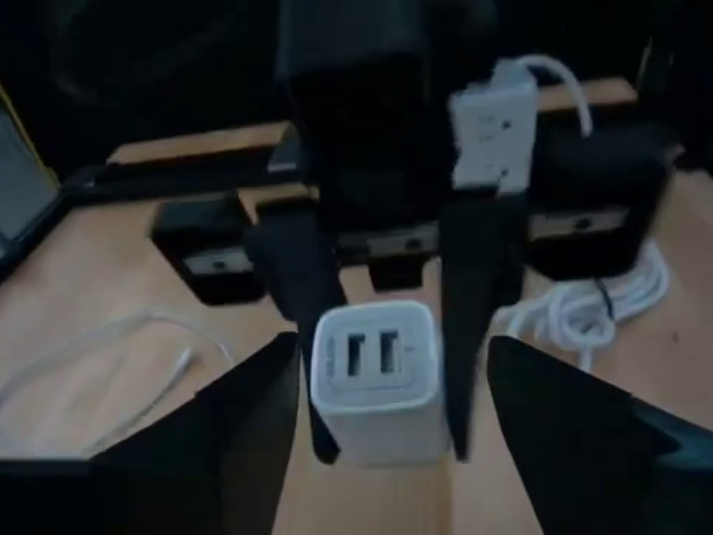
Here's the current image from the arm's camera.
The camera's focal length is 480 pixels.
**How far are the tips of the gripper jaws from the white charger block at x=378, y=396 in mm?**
13 mm

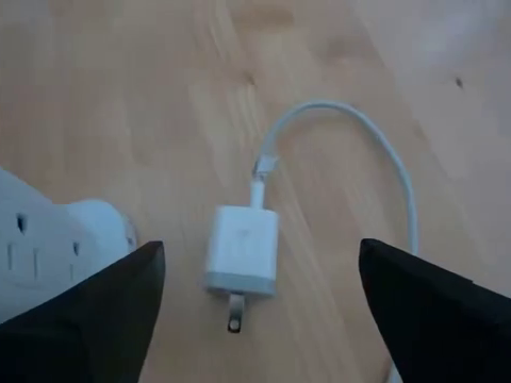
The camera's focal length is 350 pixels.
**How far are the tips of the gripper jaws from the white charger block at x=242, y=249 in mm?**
50 mm

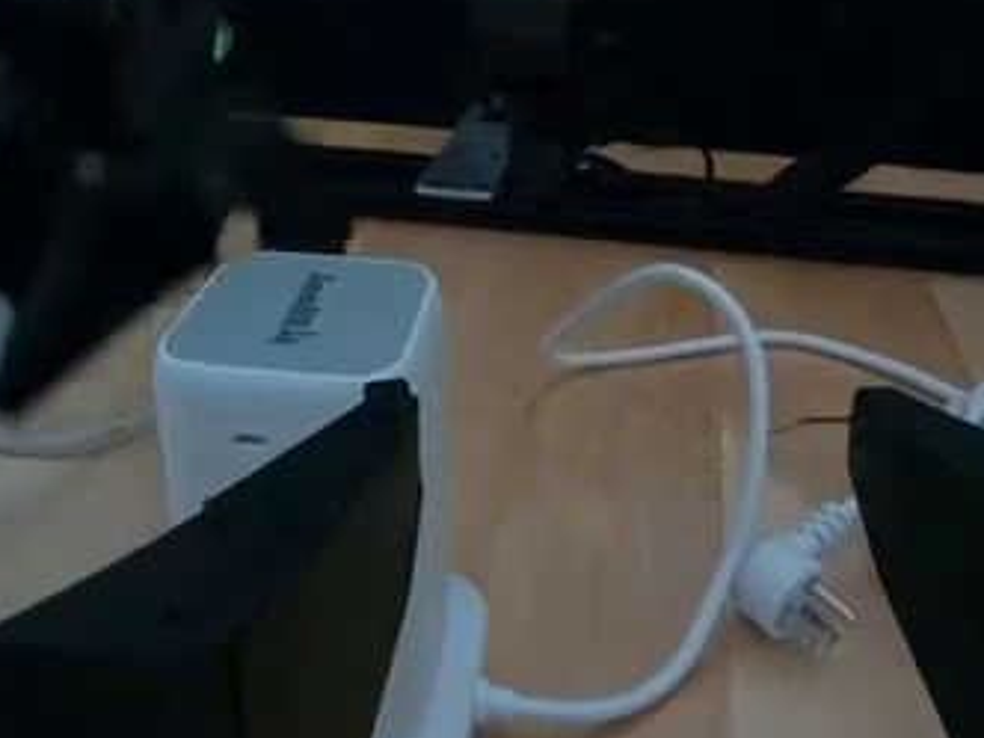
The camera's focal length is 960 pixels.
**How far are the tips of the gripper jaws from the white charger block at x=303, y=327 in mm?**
133 mm

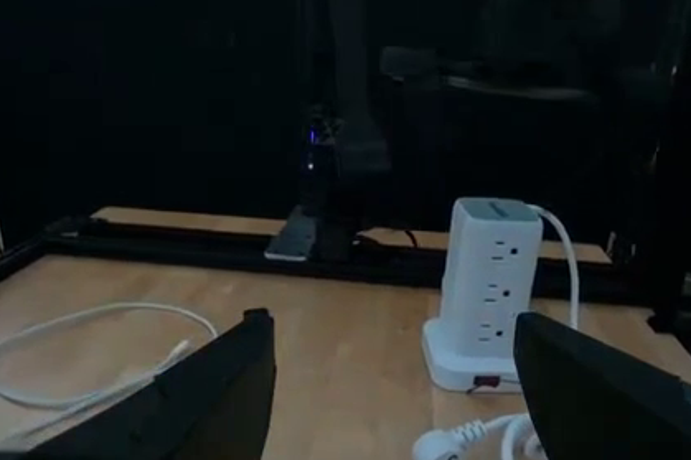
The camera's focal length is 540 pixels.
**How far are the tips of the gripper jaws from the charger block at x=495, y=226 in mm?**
316 mm

